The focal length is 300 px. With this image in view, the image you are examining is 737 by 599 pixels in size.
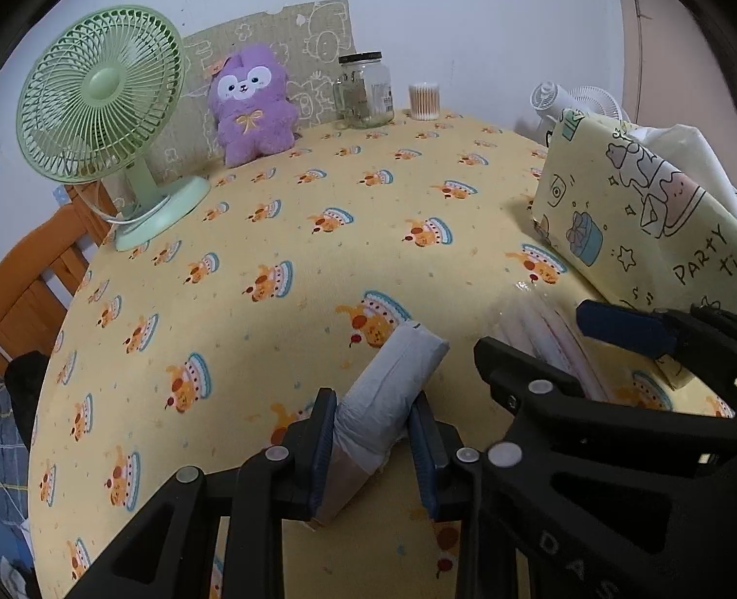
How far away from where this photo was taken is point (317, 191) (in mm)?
291

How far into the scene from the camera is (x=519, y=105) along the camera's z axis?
0.627 metres

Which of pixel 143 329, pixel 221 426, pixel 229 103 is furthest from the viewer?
pixel 229 103

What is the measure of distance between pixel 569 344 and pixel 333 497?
117mm

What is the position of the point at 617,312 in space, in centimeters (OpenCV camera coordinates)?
(9.8, 0.3, 8.8)

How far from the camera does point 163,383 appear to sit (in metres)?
0.151

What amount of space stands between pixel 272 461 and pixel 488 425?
91mm

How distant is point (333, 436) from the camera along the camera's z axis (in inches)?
4.06

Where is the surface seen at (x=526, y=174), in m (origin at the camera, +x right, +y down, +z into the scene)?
(0.172, -0.140, 0.276)

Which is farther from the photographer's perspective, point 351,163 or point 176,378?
point 351,163

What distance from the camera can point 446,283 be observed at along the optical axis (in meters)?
0.176

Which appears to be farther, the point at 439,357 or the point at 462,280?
the point at 462,280

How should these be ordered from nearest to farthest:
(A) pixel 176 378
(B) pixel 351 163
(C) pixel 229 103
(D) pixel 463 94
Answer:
(A) pixel 176 378
(B) pixel 351 163
(C) pixel 229 103
(D) pixel 463 94

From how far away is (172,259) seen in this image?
9.96 inches

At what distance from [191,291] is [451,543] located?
236mm

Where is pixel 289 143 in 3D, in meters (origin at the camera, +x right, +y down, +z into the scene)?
(-0.128, -0.256, 0.430)

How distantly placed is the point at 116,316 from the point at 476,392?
29.9 cm

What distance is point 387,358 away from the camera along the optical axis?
11.7 cm

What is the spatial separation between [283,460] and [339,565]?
0.195ft

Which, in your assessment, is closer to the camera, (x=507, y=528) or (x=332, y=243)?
(x=507, y=528)

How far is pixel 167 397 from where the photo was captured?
0.144 m

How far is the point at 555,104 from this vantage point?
474mm

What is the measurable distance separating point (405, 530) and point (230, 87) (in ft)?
1.839
